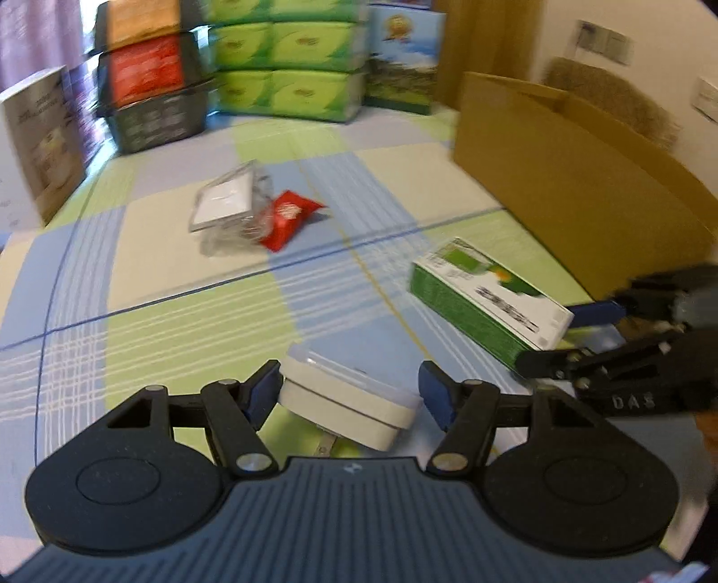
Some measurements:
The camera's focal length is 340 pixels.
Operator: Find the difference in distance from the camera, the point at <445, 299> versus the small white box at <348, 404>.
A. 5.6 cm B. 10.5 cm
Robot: B
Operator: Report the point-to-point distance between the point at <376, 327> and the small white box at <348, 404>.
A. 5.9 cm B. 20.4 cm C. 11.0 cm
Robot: C
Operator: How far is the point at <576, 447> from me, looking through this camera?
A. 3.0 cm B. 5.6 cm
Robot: B
